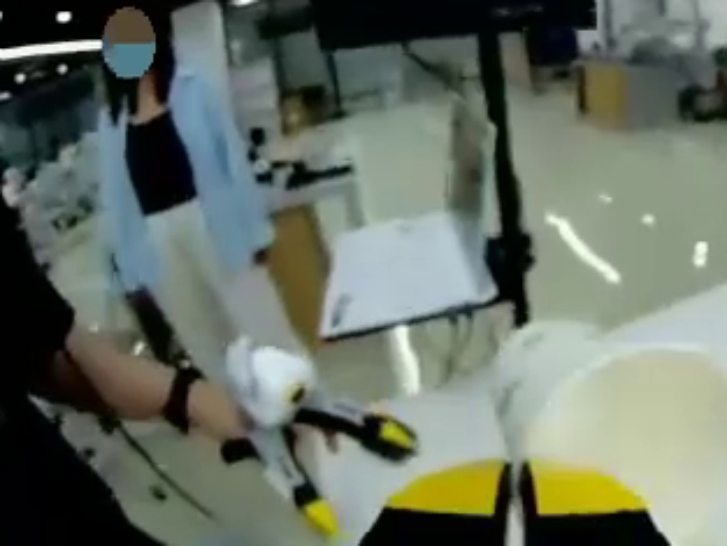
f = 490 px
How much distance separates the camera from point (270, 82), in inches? 235.2 in.
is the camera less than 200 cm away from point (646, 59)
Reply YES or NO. NO.
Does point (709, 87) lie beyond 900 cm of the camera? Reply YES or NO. NO.
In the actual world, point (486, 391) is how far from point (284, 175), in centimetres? 167.9 cm.
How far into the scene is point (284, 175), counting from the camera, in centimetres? 219.3 cm.
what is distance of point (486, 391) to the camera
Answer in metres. 0.732 m.
